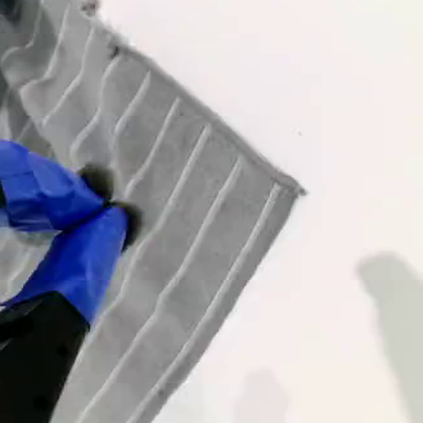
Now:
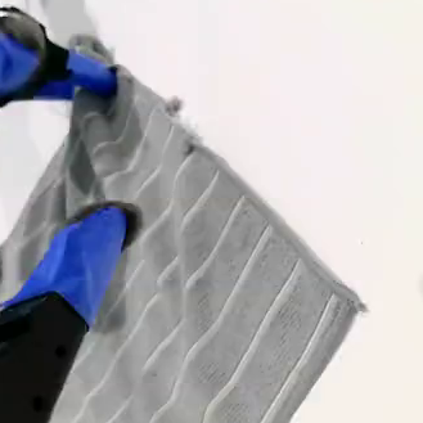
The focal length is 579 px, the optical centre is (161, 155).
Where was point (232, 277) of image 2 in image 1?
[172, 176]
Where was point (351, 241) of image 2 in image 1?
[289, 132]
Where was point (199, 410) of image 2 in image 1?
[151, 301]
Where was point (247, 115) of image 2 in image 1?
[174, 12]
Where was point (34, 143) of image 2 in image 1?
out of view
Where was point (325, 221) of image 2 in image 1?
[263, 116]
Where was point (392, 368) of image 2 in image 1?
[332, 243]
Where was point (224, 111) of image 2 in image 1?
[148, 9]
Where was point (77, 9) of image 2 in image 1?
out of view
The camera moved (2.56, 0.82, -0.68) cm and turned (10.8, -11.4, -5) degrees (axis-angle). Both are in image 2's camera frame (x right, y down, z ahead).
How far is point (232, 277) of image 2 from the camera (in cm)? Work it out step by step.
In image 1: (172, 176)
Lens distortion: small
Corrected for the turn = (172, 176) rotated by (-10.8, 11.4, 5) degrees = (284, 296)
Shift in x = 284 - 232 = 52 px
Pixels from centre = 284 - 161 = 123 px
Depth = (focal length * move right - pixels from centre * move ahead) / shift = (579 * 2.56 - 123 * (-0.68)) / 52 = (1482.24 - (-83.64)) / 52 = 1565.88 / 52 = 30.1 cm
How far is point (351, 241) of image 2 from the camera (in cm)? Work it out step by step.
In image 1: (289, 132)
Lens distortion: small
Corrected for the turn = (289, 132) rotated by (-10.8, 11.4, 5) degrees = (417, 262)
Shift in x = 417 - 351 = 66 px
Pixels from centre = 417 - 161 = 256 px
Depth = (focal length * move right - pixels from centre * move ahead) / shift = (579 * 2.56 - 256 * (-0.68)) / 66 = (1482.24 - (-174.08)) / 66 = 1656.32 / 66 = 25.1 cm
